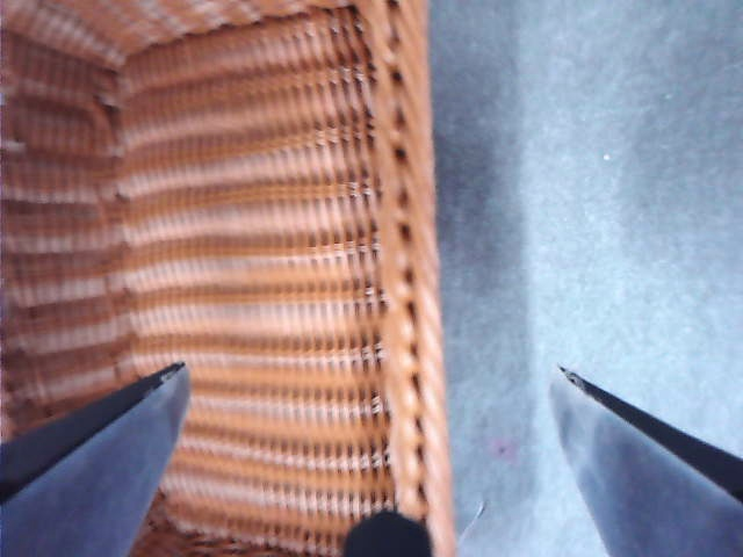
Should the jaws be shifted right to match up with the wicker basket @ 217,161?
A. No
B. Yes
A.
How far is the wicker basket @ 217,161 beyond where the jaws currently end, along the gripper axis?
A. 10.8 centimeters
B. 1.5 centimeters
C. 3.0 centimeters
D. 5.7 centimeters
A.
